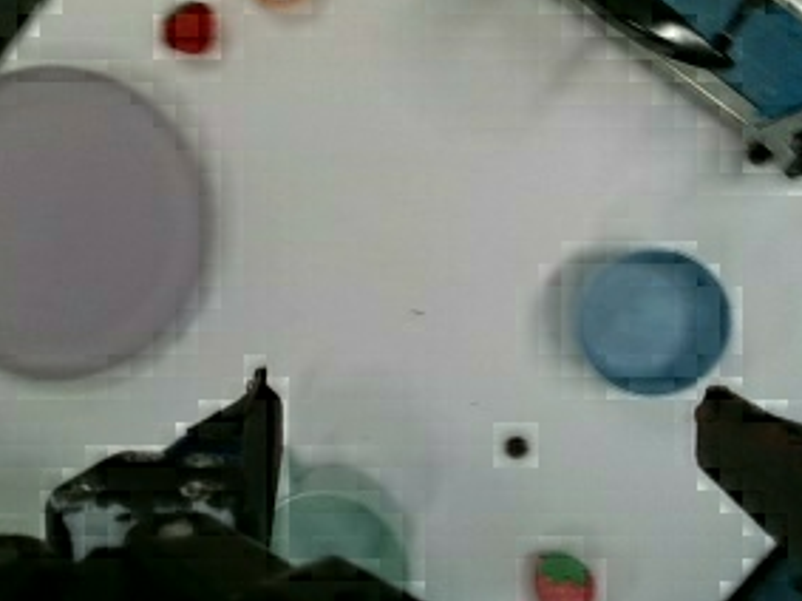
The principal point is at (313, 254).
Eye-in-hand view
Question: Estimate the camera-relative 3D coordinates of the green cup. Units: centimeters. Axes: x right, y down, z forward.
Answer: (1.7, 18.0, 59.1)

